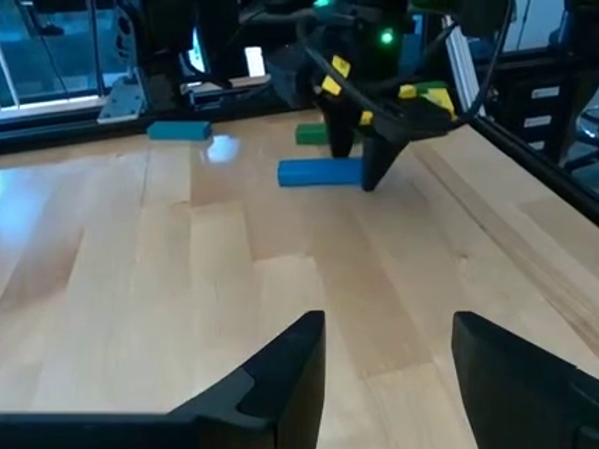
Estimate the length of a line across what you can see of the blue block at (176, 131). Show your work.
True span ≈ 7.8 cm
Edges: (147, 131), (210, 131)
Span in pixels = 210 - 147 = 63 px
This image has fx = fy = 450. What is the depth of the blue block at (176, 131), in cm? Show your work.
Distance = focal length · true span / span in pixels = 450 · 7.8 / 63 = 55.7 cm
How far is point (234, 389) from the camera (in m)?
0.067
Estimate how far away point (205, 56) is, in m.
0.807
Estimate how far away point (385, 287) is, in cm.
32.6
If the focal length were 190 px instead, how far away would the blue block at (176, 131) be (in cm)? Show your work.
Distance = focal length · true span / span in pixels = 190 · 7.8 / 63 = 23.5 cm
